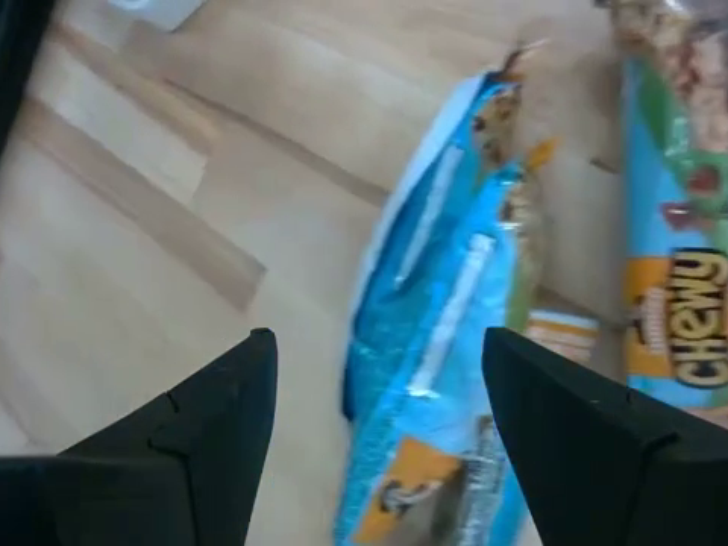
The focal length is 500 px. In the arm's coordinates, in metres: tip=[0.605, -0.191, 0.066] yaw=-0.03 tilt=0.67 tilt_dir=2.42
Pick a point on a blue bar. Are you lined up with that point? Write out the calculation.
Blue bar: pixel (426, 357)
Going straight down, the gripper lands at: (431, 343)
Error right in the image ≈ -0.002 m
Error up in the image ≈ -0.003 m
Image right, in the arm's axes = (cos(yaw), sin(yaw)) = (cos(-0.03), sin(-0.03)) = (1.000, -0.030)
Image up, in the arm's axes = (-sin(yaw), cos(yaw)) = (0.030, 1.000)
Move = error right × image right + error up × image up = -0.002 × (1.000, -0.030) + (-0.003) × (0.030, 1.000) = (-0.002, -0.003) m
Goal = tip + move = (0.605, -0.191) + (-0.002, -0.003) = (0.603, -0.194) m
Length of the move = √((-0.002)² + (-0.003)²) = 0.004 m
Lined up (within 0.02 m)? 0.004 < 0.02, so yes
